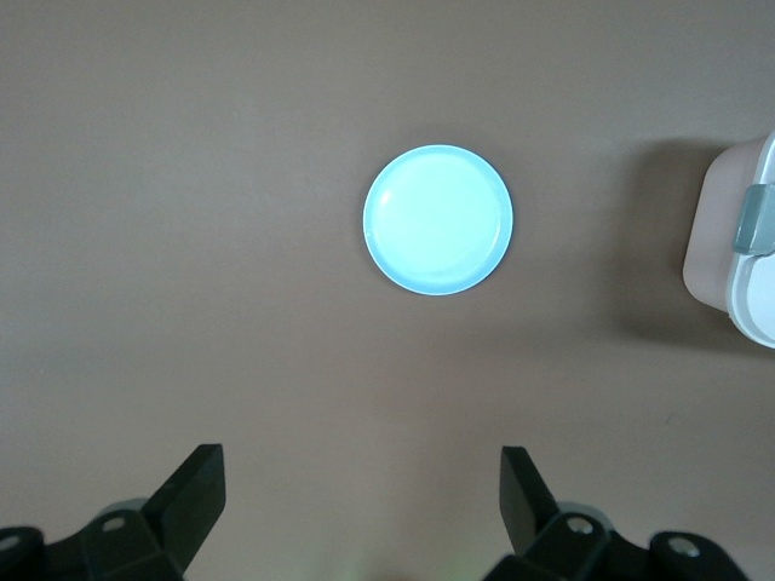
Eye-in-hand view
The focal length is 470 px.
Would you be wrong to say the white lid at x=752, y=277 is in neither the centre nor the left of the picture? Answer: No.
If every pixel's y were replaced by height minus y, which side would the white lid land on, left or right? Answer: Right.
